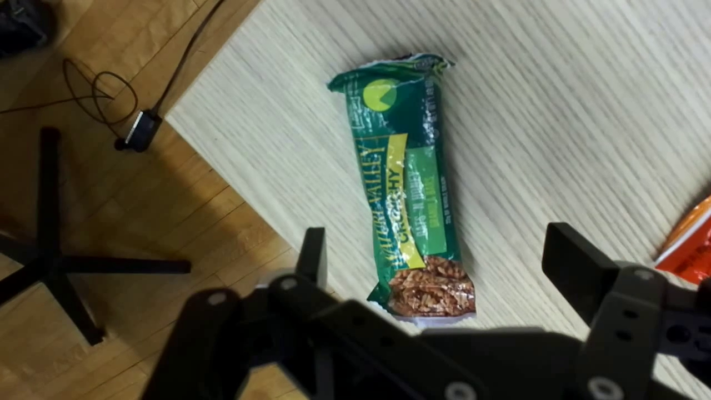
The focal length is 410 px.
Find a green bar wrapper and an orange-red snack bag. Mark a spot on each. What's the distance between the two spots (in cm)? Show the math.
Green bar wrapper: at (389, 88), depth: about 17.4 cm
Orange-red snack bag: at (685, 259), depth: about 19.2 cm
Gap in the image plane: about 16.0 cm
Depth gap = 19.2 - 17.4 = 1.8 cm
Distance = sqrt(gap in the image plane^2 + depth gap^2) = sqrt(16.0^2 + 1.8^2) = 16.1 cm
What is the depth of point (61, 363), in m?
1.533
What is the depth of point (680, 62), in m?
0.164
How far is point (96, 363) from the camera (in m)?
1.493
